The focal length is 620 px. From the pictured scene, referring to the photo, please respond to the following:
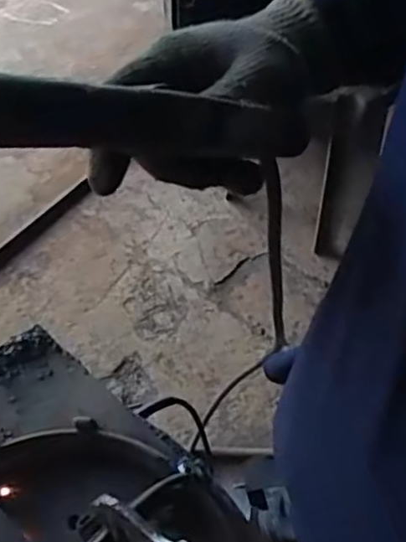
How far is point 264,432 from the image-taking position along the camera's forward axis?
125.9 cm

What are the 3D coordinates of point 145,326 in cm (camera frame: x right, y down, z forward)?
(-12.7, 11.9, 138.5)

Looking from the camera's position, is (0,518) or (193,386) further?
(193,386)

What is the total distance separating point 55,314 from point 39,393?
3.289ft

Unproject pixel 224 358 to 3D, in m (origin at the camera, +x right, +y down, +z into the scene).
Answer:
(0.046, 0.182, 1.333)

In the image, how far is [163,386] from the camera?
1.30 meters

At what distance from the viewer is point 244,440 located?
125.5 centimetres

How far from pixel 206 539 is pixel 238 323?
1.00 m

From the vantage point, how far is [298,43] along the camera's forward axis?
0.32 metres

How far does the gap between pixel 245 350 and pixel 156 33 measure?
4.135ft

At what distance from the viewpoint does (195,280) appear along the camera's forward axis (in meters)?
1.44

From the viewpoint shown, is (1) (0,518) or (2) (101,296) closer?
(1) (0,518)

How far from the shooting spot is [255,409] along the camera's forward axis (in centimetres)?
128.2

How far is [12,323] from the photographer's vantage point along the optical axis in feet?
4.59

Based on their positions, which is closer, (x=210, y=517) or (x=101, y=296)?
(x=210, y=517)

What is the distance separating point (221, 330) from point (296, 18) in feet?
3.51

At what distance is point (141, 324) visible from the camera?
138.9 cm

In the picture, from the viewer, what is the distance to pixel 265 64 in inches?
11.66

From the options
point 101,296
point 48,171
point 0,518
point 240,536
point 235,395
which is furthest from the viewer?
point 48,171

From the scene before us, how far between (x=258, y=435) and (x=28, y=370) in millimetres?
889

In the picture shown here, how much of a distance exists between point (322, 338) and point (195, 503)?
0.446ft

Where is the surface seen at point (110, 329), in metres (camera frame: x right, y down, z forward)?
(-0.204, 0.127, 1.392)

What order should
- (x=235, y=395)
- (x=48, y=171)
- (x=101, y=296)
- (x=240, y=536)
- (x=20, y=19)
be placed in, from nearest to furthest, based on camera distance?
(x=240, y=536) → (x=235, y=395) → (x=101, y=296) → (x=48, y=171) → (x=20, y=19)
